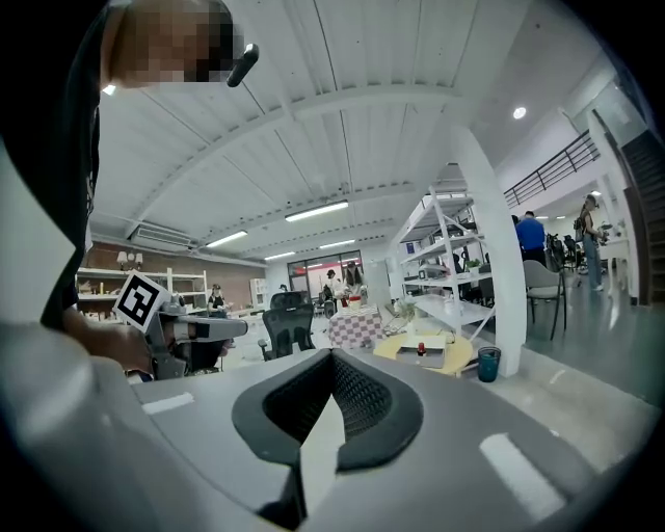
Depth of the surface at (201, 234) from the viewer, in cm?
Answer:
The camera is 322.8 cm from the surface at (201, 234).
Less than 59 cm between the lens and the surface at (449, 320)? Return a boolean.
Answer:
False
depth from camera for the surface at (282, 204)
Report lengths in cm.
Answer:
I'd estimate 291.1 cm.
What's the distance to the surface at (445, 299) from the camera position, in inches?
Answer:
It's 91.0 in away.
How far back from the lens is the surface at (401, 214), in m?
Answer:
About 3.959 m from the camera.
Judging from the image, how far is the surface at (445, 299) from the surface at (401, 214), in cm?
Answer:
Looks like 261.3 cm.
